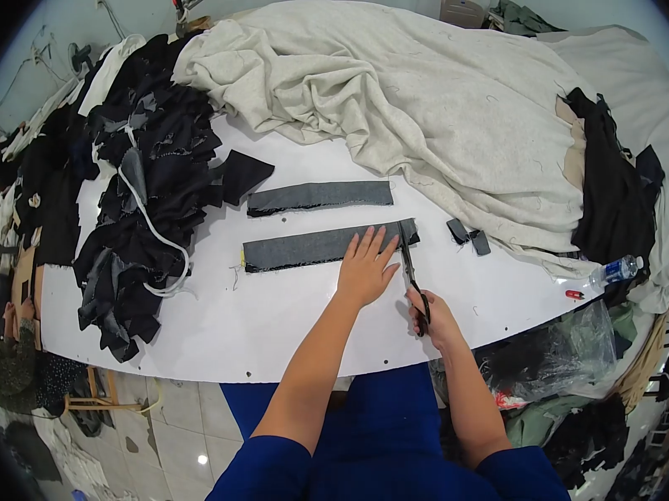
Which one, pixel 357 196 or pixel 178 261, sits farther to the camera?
pixel 357 196

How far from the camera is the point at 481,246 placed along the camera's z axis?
51.7 centimetres

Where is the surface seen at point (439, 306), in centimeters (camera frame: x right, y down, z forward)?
(18.2, 9.9, 41.5)

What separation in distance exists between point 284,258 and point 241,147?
1.083 feet

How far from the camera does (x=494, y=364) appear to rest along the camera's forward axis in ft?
2.627

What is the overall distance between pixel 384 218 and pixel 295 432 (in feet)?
1.418

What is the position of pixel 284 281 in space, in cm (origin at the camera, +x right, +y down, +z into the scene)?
(-9.8, 6.1, 49.6)

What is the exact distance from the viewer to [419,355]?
1.498 ft

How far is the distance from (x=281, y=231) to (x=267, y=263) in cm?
7.4

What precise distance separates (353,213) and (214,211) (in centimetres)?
31.4

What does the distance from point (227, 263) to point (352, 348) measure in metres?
0.302

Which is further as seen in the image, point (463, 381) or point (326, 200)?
point (326, 200)

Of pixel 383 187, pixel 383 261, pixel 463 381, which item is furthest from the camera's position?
pixel 383 187

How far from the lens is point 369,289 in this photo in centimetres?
45.8

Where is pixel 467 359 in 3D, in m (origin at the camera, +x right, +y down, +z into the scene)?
(0.213, 0.176, 0.349)

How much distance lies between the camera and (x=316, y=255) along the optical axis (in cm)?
50.6

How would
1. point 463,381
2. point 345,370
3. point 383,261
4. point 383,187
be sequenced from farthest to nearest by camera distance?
point 383,187 > point 383,261 > point 345,370 > point 463,381

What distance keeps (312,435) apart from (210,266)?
1.280ft

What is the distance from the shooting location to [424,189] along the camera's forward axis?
55.0cm

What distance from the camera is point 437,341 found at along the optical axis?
0.396m

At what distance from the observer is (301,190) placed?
53.7 cm

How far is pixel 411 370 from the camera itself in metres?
0.517
